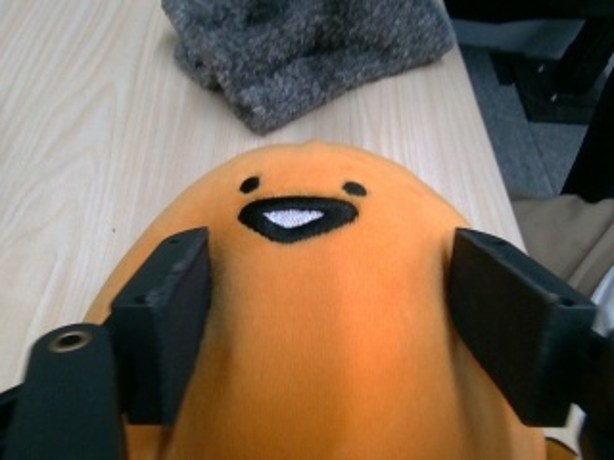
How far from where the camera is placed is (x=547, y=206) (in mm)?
338

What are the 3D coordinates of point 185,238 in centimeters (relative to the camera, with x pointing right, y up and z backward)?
(-2.7, -0.2, -9.3)

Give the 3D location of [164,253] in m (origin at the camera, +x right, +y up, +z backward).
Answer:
(-0.029, -0.005, -0.084)

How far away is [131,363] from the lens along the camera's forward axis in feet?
0.21

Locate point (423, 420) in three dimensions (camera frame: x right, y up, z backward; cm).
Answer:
(2.3, -3.8, -8.3)

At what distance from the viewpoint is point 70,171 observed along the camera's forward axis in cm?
22.4

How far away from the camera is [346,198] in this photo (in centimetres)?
11.0

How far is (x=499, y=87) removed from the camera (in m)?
1.32

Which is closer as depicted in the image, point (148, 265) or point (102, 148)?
point (148, 265)

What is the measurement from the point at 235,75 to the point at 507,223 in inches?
6.53

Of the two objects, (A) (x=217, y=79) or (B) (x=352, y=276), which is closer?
(B) (x=352, y=276)

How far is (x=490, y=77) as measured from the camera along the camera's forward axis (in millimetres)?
1346

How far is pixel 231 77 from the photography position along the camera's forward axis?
230 millimetres

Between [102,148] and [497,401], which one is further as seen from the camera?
[102,148]

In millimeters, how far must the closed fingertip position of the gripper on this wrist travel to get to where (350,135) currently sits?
150

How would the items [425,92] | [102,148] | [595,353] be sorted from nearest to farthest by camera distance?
[595,353], [102,148], [425,92]

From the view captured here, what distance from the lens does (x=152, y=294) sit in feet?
0.22

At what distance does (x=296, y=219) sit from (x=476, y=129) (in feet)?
0.64

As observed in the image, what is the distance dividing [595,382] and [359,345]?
1.57 inches

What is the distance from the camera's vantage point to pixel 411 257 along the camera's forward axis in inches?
4.00

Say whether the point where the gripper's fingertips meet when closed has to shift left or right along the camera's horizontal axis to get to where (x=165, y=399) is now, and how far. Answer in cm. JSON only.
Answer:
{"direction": "left", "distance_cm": 2.9}

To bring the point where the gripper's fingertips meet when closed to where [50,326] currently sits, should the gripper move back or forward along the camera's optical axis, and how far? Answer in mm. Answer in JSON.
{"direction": "forward", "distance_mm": 62}

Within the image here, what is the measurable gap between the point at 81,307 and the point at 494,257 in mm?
171

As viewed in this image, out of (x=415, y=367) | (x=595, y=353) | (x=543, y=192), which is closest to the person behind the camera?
(x=595, y=353)

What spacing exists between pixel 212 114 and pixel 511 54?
143.9 centimetres

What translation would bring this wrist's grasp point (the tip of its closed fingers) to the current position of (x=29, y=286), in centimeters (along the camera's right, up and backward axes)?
(-13.3, -1.8, -7.2)

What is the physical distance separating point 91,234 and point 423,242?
0.17 m
